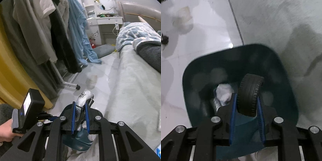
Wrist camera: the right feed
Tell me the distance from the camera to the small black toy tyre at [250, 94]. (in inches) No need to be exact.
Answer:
4 inches
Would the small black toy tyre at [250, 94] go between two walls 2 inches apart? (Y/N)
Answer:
Y
